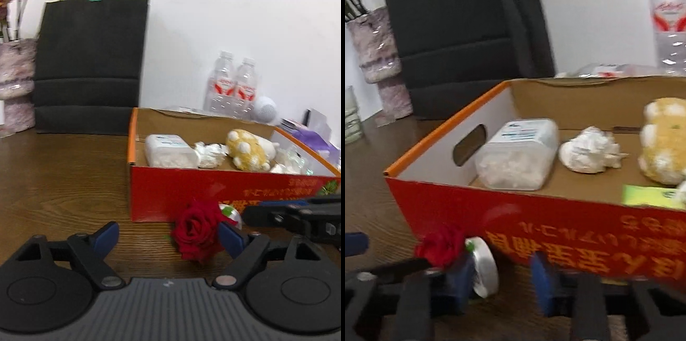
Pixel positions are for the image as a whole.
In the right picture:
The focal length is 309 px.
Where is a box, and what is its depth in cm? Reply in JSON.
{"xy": [584, 213], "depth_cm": 15.6}
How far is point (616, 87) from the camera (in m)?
0.321
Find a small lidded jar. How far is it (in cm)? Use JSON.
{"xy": [485, 270], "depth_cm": 17.8}
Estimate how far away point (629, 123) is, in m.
0.335
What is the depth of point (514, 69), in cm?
41.7
